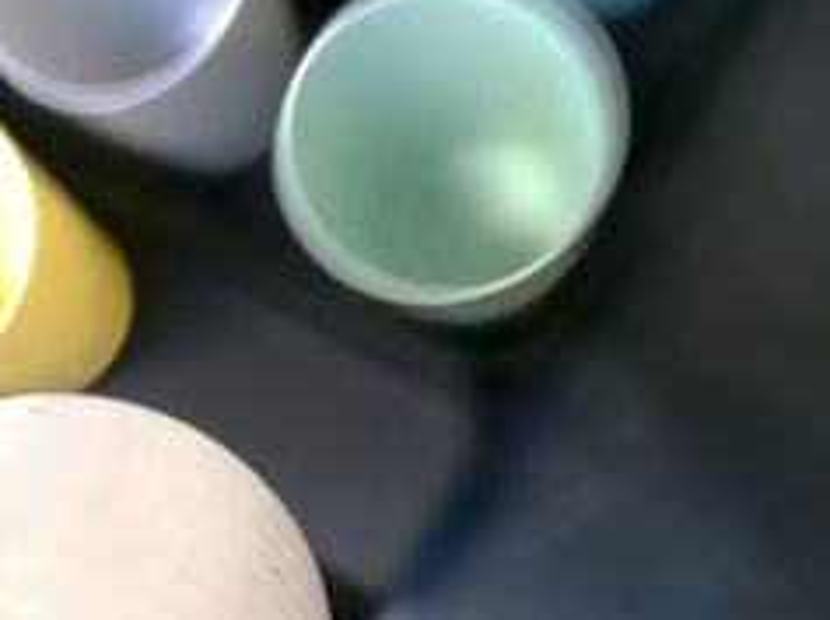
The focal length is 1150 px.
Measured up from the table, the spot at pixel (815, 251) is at 0.0 centimeters.
